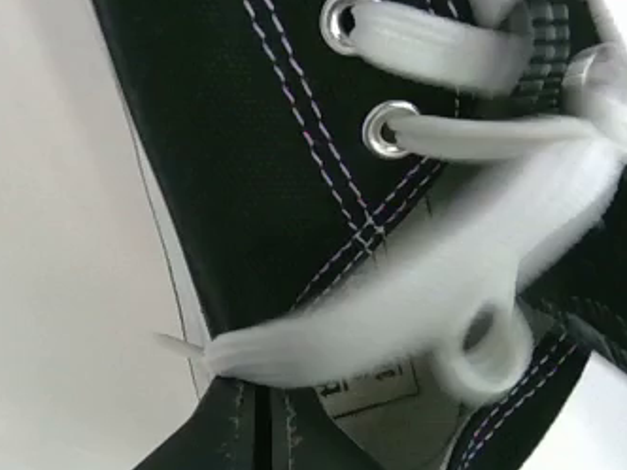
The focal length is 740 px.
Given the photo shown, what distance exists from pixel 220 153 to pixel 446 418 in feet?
0.24

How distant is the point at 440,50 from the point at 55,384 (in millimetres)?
166

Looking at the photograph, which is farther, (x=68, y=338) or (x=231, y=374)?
(x=68, y=338)

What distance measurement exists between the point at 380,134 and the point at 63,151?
0.14 meters

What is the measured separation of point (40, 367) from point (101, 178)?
2.76 inches

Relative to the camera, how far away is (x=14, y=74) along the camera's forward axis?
0.26m

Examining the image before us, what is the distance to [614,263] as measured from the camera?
0.11 meters

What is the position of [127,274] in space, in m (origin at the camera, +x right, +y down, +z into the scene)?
(-0.066, 0.014, 0.257)

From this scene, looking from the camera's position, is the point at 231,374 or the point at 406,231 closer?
the point at 231,374

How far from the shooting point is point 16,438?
229 mm

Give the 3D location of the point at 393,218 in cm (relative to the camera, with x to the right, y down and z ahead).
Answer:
(1.6, -0.3, 15.7)

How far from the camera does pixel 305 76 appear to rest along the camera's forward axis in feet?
0.51

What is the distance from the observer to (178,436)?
9.8 centimetres

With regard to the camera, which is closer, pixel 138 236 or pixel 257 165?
pixel 257 165

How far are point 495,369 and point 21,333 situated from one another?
16.7cm

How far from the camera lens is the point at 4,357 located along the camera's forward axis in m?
0.23

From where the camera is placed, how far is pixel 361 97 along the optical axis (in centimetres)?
15.5

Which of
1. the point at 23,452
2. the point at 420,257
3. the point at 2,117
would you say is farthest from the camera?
the point at 2,117

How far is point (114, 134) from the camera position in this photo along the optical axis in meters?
0.27

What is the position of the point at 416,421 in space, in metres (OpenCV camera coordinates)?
(0.021, 0.039, 0.152)

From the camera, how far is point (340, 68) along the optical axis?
154 millimetres

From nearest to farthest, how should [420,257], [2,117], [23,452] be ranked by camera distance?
[420,257] < [23,452] < [2,117]
